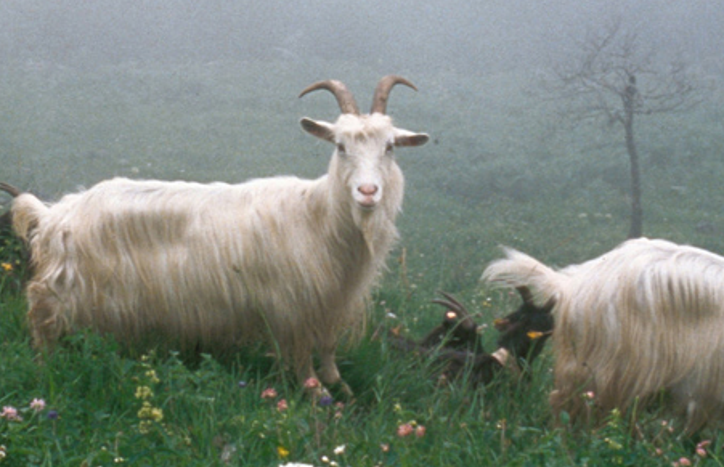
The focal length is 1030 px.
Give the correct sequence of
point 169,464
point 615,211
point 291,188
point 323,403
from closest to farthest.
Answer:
point 169,464, point 323,403, point 291,188, point 615,211

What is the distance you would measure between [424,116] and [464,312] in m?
3.32

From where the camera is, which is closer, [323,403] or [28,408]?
[28,408]

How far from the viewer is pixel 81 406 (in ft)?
13.5

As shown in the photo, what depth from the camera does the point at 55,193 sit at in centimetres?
834

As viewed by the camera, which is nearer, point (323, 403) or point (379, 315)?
point (323, 403)

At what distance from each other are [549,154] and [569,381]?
469 centimetres

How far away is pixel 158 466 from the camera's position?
11.3ft

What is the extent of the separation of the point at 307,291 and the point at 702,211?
4727 mm

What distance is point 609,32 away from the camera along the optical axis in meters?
10.3

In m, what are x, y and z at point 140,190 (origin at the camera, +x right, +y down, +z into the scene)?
(-1.25, -0.24, 5.70)

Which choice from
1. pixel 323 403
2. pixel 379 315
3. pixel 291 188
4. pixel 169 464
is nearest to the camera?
pixel 169 464

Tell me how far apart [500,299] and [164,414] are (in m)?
4.78

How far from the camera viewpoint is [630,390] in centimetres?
512

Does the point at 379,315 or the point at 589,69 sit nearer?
the point at 379,315

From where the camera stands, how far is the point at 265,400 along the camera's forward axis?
14.6 ft

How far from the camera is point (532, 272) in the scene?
18.3 feet

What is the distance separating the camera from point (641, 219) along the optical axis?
913cm

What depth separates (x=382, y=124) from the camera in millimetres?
5376

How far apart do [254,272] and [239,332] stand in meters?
0.36

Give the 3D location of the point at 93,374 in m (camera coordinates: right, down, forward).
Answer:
(-1.17, 0.62, 4.42)

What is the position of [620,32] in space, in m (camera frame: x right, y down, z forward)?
(2.55, -2.00, 10.42)

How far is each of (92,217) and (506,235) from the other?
3898 mm
